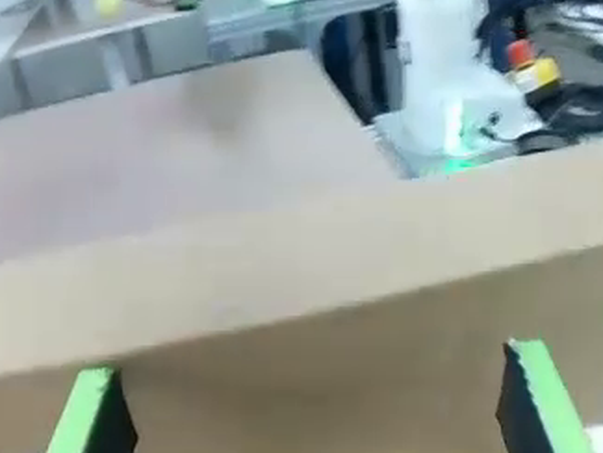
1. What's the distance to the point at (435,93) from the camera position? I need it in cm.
94.1 centimeters
